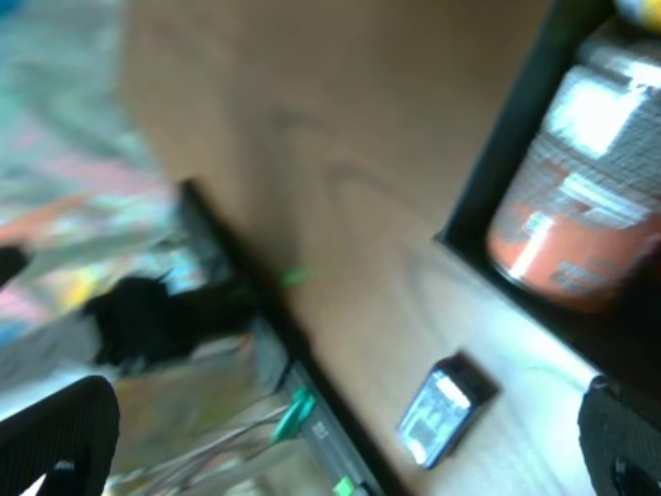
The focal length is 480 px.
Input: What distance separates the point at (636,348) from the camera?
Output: Somewhere near 20.3 cm.
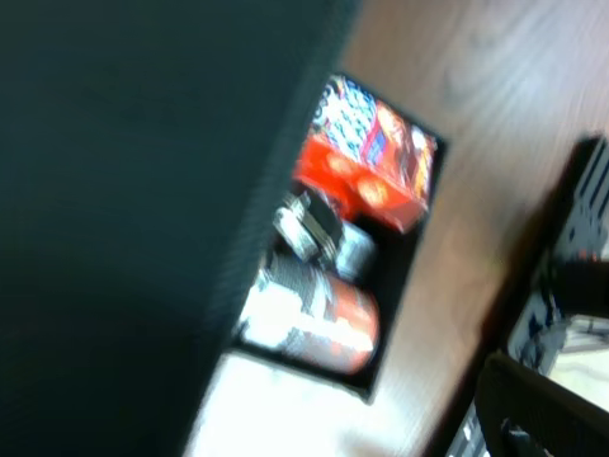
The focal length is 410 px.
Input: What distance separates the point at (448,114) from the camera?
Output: Somewhere near 42.7 cm.
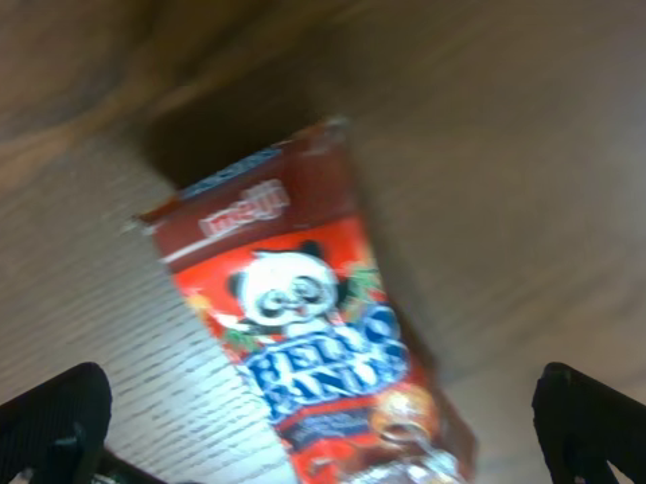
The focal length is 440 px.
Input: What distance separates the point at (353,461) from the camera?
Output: Somewhere near 15.2 cm.
